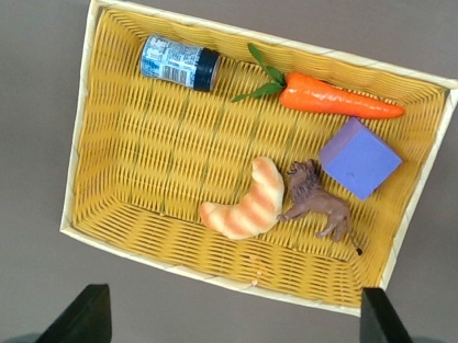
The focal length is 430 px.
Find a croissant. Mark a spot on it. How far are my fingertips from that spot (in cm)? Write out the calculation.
Where the fingertips would meet: pixel (240, 296), depth ≈ 16.4 cm
Croissant: pixel (245, 219), depth ≈ 50.9 cm
Forward = object depth − fingertip depth = 50.9 − 16.4 = 34.5 cm
Right of the fingertips ≈ -1.7 cm
Down from the fingertips ≈ 3.4 cm
Straight-line distance = √(forward² + right² + down²) = √(34.5² + (-1.7)² + 3.4²) = 34.7 cm
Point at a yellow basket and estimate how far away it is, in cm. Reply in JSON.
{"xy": [162, 148], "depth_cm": 53.3}
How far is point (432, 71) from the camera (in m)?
0.490
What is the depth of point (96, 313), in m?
0.136
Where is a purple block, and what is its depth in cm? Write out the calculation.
Position in the image: (357, 159)
Edge pixels: (334, 137), (382, 182)
Size in pixels = √((382 − 334)² + (182 − 137)²) = 66 px
Real size ≈ 7.4 cm
Distance from the camera = focal length × real size / size in pixels = 430 × 7.4 / 66 = 48.2 cm
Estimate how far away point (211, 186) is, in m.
0.539
